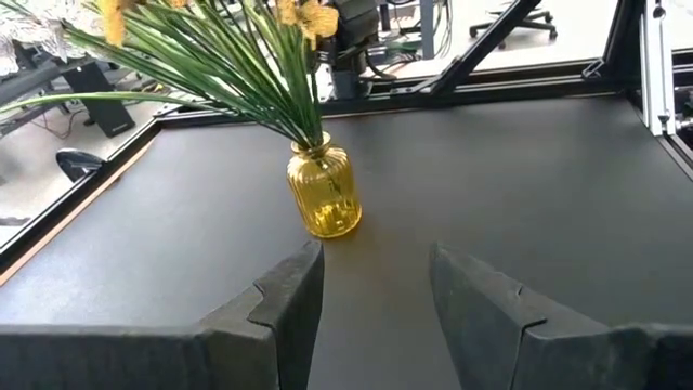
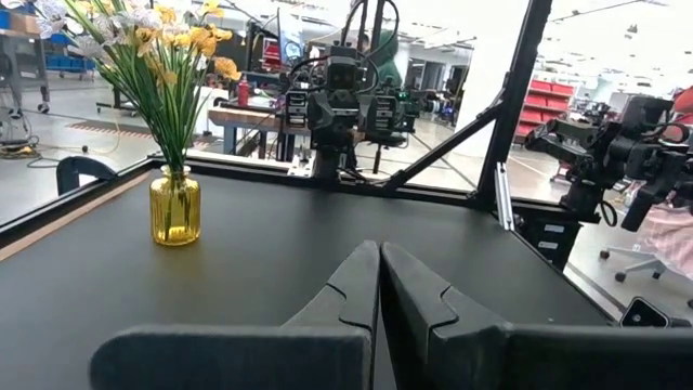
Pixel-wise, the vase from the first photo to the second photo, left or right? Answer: Left
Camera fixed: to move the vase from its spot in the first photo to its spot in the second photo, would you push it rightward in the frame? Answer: No
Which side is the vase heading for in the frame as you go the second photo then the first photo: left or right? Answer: Right
